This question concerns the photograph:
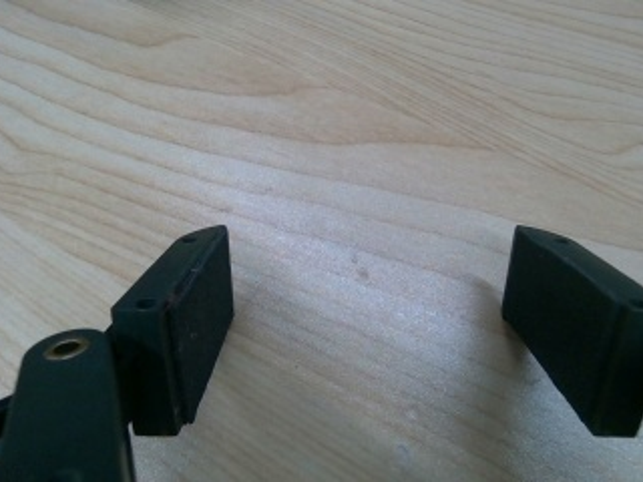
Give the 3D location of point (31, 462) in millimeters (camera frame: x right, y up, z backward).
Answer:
(-31, -23, -47)

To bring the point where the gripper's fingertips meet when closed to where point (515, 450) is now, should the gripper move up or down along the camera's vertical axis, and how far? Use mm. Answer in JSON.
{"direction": "down", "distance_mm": 38}

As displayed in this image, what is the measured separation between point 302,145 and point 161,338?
0.080 meters

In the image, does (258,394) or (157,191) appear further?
(157,191)

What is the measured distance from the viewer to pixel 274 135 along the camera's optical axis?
5.20 inches

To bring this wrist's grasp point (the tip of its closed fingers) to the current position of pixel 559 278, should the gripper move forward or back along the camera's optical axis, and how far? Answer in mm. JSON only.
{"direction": "back", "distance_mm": 41}

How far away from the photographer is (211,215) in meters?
0.119

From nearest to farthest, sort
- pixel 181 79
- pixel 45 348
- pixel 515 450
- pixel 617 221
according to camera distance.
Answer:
pixel 45 348 → pixel 515 450 → pixel 617 221 → pixel 181 79

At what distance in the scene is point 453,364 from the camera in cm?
9.9

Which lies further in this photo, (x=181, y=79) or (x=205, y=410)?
(x=181, y=79)

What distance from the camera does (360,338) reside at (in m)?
0.103

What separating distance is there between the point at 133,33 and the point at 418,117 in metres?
0.106

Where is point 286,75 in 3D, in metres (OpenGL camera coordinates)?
(-0.012, 0.055, -0.144)

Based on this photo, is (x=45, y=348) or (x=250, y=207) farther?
(x=250, y=207)

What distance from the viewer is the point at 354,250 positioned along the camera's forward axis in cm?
11.3

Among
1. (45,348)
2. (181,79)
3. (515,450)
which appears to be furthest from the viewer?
(181,79)

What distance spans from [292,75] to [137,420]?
4.48 inches

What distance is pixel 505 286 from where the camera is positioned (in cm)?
10.4

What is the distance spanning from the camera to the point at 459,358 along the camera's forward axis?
100 millimetres

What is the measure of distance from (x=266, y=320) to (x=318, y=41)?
101 mm

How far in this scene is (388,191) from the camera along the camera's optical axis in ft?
0.399

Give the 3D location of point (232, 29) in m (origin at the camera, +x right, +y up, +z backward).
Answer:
(-0.032, 0.076, -0.156)

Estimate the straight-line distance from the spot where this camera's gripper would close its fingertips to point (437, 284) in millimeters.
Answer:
18

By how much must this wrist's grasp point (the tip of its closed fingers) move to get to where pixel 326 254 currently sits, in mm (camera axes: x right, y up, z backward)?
(-10, 3, -1)

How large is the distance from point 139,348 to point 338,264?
5.7cm

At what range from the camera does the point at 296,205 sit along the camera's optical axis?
12.0 centimetres

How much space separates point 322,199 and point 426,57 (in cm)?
6.8
